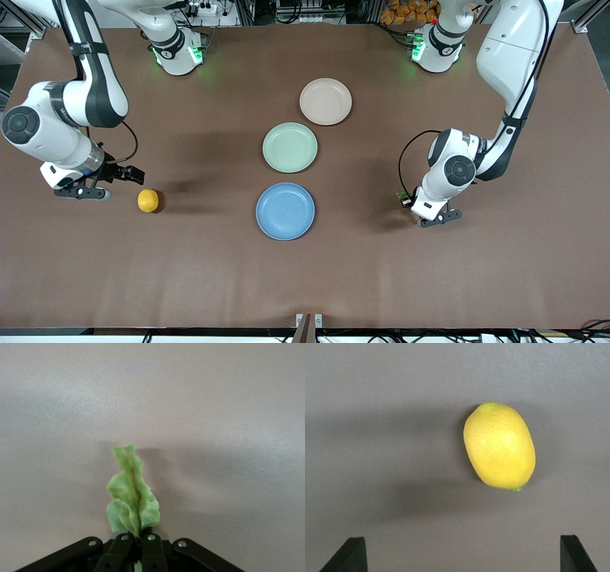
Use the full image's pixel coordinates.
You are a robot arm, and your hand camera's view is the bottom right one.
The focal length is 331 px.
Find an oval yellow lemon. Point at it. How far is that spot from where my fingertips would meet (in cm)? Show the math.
Where the fingertips would meet: at (464, 540), depth ≈ 16.4 cm
Oval yellow lemon: at (499, 445), depth ≈ 28.4 cm
Ahead = object depth - fingertip depth = 28.4 - 16.4 = 12.0 cm
Right of the fingertips ≈ 2.2 cm
Down from the fingertips ≈ -3.9 cm
Straight-line distance = √(ahead² + right² + down²) = √(12.0² + 2.2² + (-3.9)²) = 12.8 cm
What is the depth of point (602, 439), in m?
0.336
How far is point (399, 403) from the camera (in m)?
0.331
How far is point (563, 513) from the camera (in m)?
0.346
